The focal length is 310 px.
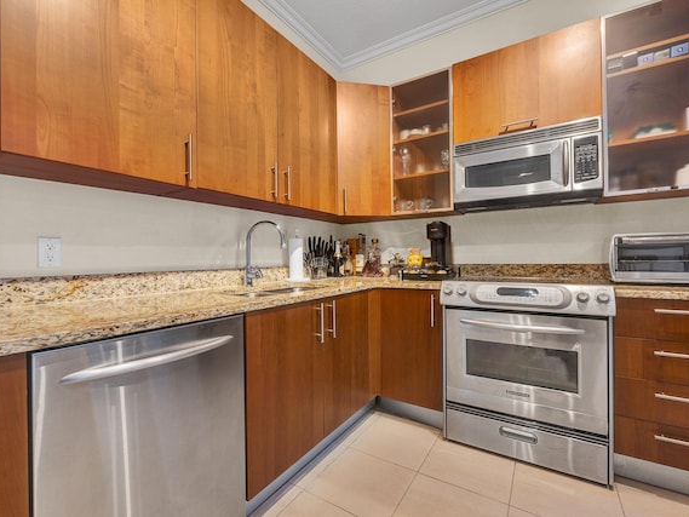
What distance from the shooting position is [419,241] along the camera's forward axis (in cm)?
257

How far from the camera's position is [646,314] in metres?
1.44

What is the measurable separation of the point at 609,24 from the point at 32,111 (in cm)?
263

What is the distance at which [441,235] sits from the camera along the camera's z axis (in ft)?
7.43

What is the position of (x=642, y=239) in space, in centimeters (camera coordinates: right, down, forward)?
(148, -10, 161)

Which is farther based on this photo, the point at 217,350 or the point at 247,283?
the point at 247,283

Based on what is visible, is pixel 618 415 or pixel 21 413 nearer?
pixel 21 413

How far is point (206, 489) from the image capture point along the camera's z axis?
1060 millimetres

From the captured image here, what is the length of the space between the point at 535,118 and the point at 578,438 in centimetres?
172

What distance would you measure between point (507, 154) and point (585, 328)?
3.46 ft

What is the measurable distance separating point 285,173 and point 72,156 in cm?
101

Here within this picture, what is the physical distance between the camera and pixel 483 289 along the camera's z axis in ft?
5.59

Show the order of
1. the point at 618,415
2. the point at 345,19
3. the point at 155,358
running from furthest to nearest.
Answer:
the point at 345,19
the point at 618,415
the point at 155,358

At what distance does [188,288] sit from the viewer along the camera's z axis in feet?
5.38

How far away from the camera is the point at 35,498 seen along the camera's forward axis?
0.70 metres

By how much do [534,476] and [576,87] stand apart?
2058mm

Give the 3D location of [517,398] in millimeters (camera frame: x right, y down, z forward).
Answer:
(892, 726, 1647)

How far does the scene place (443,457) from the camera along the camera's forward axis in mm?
1684

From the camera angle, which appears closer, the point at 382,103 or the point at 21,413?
the point at 21,413

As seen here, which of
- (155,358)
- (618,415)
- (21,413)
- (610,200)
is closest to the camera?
(21,413)

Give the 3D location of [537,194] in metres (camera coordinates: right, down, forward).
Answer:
(1.12, -0.37, 1.86)

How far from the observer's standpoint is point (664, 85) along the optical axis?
172cm

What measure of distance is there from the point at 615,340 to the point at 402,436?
3.93ft
